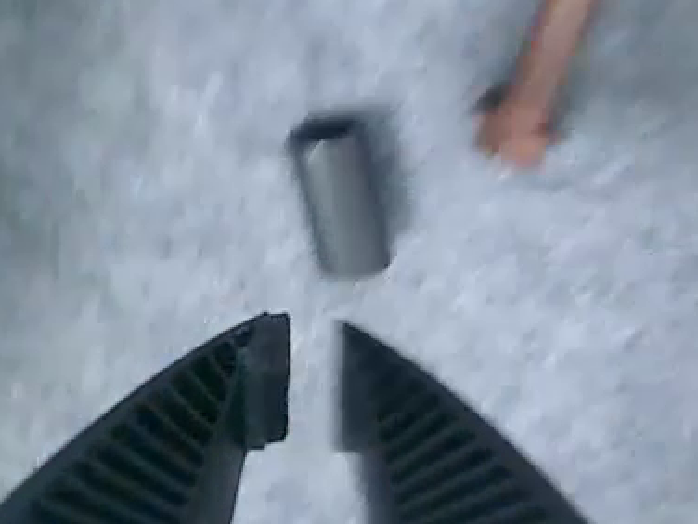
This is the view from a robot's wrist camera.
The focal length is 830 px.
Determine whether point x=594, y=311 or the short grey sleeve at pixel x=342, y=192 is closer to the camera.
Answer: the short grey sleeve at pixel x=342, y=192
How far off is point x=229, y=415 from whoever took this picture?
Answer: 11.3 cm
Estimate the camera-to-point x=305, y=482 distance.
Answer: 23.9 cm
